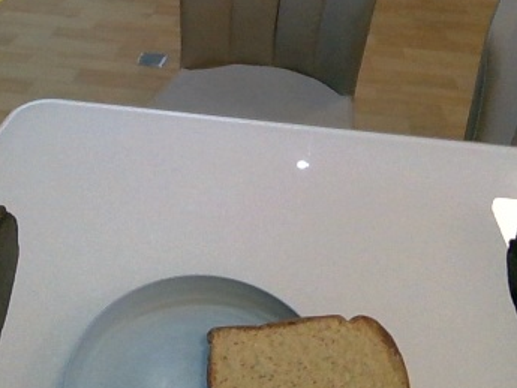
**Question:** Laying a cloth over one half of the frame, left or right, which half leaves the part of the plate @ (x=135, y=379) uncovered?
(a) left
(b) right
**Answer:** (b)

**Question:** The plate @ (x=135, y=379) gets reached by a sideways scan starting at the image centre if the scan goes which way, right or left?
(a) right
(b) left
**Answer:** (b)

